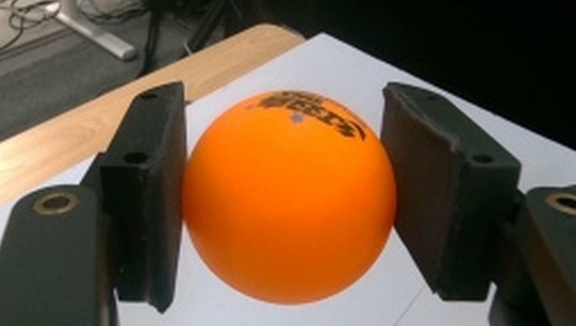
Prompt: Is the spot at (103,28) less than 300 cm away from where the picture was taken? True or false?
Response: True.

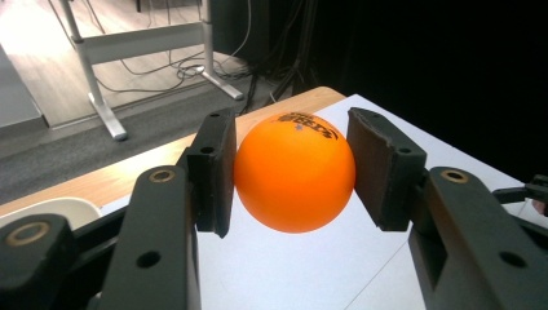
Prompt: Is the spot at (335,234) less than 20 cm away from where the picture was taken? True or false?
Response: False.

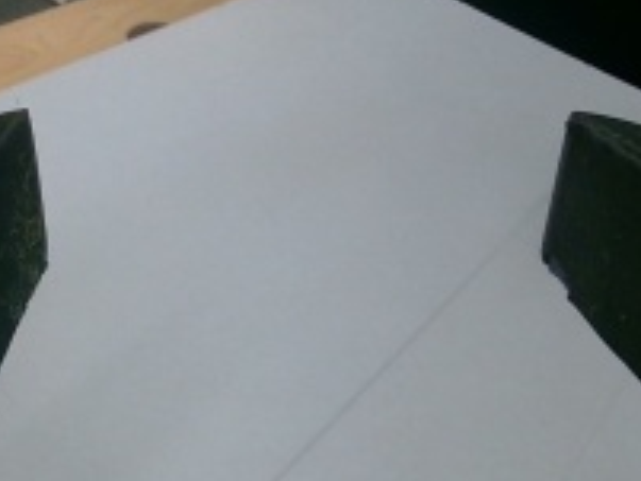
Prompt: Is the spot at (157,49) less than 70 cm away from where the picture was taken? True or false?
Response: True.

